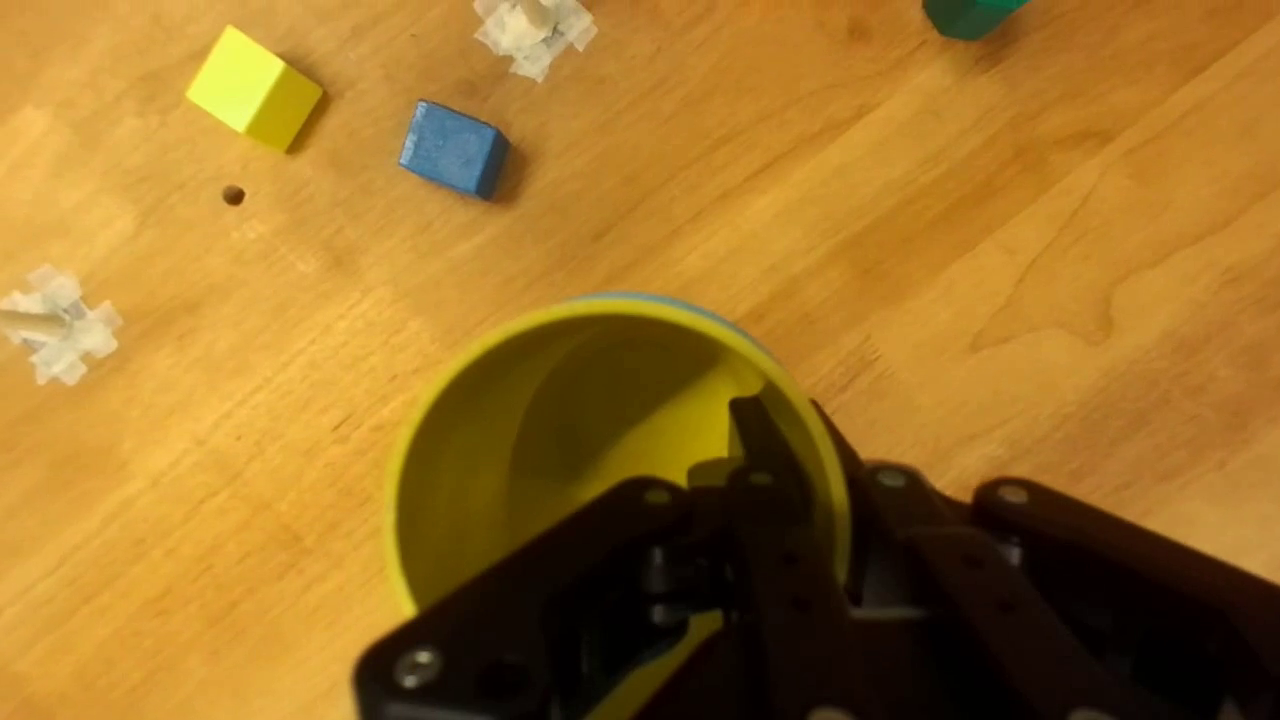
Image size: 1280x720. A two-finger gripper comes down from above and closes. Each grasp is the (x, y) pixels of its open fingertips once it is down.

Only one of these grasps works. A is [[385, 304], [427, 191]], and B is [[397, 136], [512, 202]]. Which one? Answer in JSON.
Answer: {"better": "B", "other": "finger_hits_object"}

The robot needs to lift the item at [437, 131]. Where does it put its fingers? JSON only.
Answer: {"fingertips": [[398, 132], [522, 181]]}

